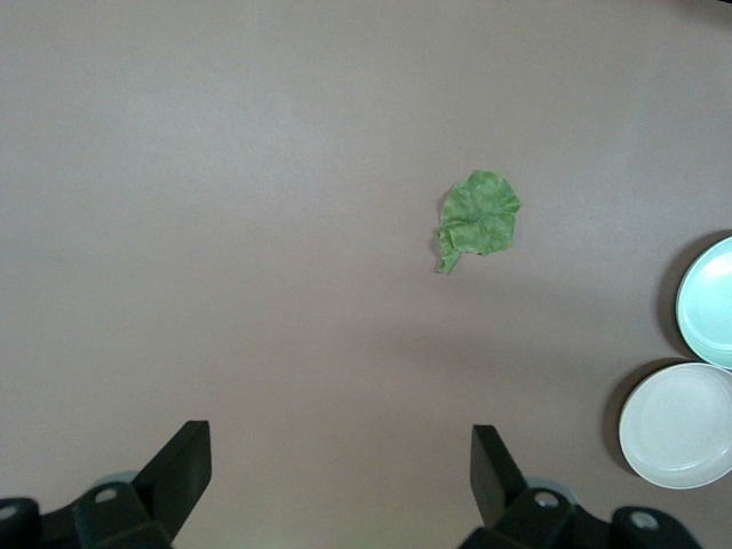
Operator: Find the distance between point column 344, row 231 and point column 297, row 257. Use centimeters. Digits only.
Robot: 7.6
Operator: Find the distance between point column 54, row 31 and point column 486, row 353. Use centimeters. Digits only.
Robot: 73.6
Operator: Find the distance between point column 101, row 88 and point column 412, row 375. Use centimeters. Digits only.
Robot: 58.8
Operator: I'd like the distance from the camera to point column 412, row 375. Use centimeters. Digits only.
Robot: 65.7
